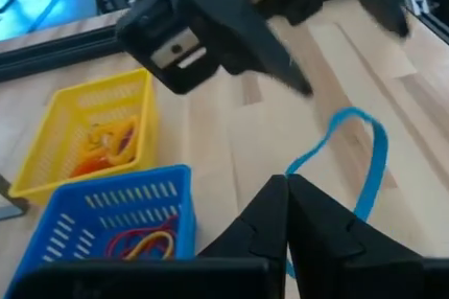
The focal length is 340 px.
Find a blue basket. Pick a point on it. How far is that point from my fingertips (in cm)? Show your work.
Where the fingertips would meet: pixel (289, 190), depth ≈ 11.0 cm
Blue basket: pixel (99, 207), depth ≈ 27.9 cm
Forward = object depth − fingertip depth = 27.9 − 11.0 = 16.9 cm
Right of the fingertips ≈ -14.1 cm
Down from the fingertips ≈ 4.4 cm
Distance = √(forward² + right² + down²) = √(16.9² + (-14.1)² + 4.4²) = 22.4 cm
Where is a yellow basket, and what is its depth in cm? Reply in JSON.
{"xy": [101, 101], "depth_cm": 38.9}
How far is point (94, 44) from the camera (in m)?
0.564
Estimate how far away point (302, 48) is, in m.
0.459
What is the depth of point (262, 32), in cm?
13.8
